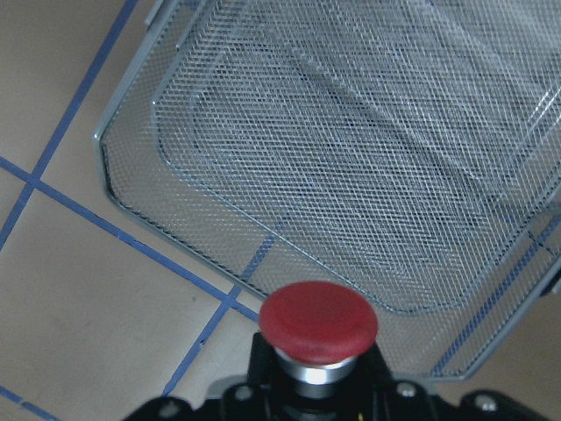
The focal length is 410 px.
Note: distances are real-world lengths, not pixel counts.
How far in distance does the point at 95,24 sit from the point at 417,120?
316mm

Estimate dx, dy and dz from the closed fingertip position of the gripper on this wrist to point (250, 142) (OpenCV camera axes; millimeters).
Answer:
(-42, -119, 203)

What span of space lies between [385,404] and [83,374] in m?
0.452

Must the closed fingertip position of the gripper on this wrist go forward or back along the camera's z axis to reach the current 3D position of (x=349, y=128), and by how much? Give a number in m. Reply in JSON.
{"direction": "forward", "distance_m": 0.197}

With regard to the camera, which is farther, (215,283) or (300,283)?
(215,283)

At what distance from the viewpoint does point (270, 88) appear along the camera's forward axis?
354 mm

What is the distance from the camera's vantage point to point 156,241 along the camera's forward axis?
1.402 feet

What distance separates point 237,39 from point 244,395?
0.307m

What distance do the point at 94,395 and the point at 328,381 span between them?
436 mm

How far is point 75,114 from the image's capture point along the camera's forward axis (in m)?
0.403

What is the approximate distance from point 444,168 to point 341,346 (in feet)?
0.890

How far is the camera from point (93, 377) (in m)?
0.458

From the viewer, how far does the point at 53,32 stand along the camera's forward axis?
1.275 ft

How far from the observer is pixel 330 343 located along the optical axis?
0.127 meters

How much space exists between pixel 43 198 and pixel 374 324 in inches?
15.84

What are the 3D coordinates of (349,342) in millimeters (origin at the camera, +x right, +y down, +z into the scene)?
(20, 42, 128)

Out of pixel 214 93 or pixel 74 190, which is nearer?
pixel 214 93

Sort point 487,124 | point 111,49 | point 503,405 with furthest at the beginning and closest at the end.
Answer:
point 111,49 > point 487,124 > point 503,405

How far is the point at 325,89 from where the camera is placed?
1.154 ft

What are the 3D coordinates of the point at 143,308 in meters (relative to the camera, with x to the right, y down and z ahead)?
(-0.155, 0.109, 0.442)

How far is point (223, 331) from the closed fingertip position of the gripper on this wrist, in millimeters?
307

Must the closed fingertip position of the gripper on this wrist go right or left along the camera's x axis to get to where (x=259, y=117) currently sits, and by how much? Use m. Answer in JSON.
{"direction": "left", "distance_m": 0.034}

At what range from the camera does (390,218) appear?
1.190 feet

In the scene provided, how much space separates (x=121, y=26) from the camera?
15.22 inches

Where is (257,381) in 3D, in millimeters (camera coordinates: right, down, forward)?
(-8, 52, 122)

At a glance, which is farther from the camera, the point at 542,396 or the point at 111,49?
the point at 542,396

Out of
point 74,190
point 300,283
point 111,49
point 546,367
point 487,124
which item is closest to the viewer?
point 300,283
